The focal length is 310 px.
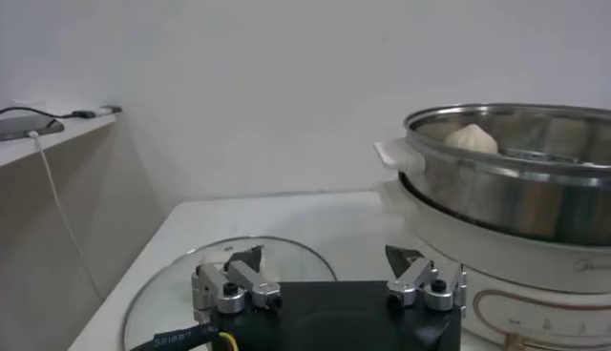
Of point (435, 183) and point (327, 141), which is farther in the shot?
point (327, 141)

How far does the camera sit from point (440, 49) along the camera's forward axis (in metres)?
0.618

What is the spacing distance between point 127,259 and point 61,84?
0.425 meters

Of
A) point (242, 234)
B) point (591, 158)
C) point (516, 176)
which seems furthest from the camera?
point (242, 234)

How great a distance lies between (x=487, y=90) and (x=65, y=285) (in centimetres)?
111.7

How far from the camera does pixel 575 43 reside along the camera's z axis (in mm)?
621

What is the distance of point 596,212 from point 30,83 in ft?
2.942

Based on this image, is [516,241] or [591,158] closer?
[516,241]

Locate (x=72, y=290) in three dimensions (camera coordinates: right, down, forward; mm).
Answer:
(-618, 293, 811)

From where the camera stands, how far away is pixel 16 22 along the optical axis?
1.896 feet

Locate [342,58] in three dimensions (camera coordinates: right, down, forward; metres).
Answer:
(0.067, -0.237, 0.620)

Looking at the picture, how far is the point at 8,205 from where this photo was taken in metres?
0.711

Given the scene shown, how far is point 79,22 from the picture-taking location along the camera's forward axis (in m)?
0.581

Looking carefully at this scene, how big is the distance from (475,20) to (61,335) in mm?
1287

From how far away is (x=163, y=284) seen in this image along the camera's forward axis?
462mm

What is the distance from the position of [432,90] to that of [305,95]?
26.6 cm

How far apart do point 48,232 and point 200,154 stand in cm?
43.2

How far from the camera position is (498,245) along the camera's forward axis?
298 mm

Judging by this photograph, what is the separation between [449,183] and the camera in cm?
31.8

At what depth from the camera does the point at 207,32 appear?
595mm

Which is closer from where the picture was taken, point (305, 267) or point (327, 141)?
point (305, 267)

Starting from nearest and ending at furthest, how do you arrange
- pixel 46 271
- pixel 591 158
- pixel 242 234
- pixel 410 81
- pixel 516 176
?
1. pixel 516 176
2. pixel 591 158
3. pixel 242 234
4. pixel 410 81
5. pixel 46 271

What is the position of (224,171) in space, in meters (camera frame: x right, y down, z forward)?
(-0.188, -0.016, 0.705)
